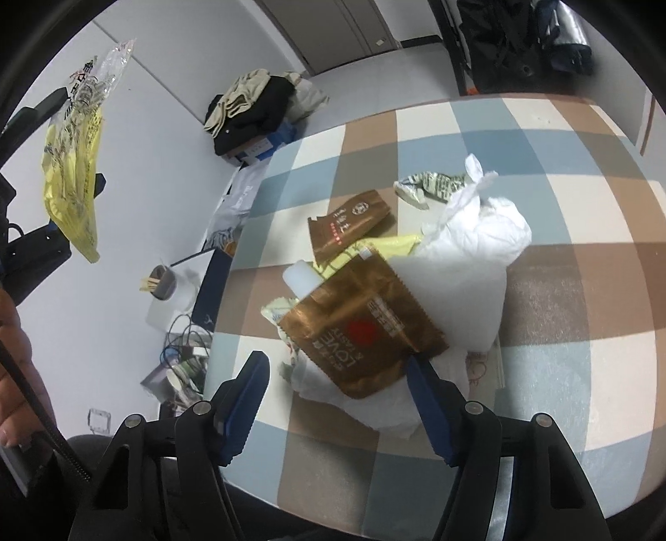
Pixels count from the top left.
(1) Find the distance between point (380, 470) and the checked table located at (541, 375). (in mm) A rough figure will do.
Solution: Approximately 104 millimeters.
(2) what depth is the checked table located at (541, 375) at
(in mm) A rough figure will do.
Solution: It's 94 millimeters away.
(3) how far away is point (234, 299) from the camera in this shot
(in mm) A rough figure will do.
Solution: Maybe 224 millimeters.
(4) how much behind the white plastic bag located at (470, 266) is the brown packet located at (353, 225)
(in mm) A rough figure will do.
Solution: I'd say 72 millimeters.
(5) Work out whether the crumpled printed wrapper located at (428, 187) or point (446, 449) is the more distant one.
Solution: The crumpled printed wrapper located at (428, 187), by depth.
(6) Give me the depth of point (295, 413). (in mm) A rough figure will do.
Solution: It's about 149 millimeters away.
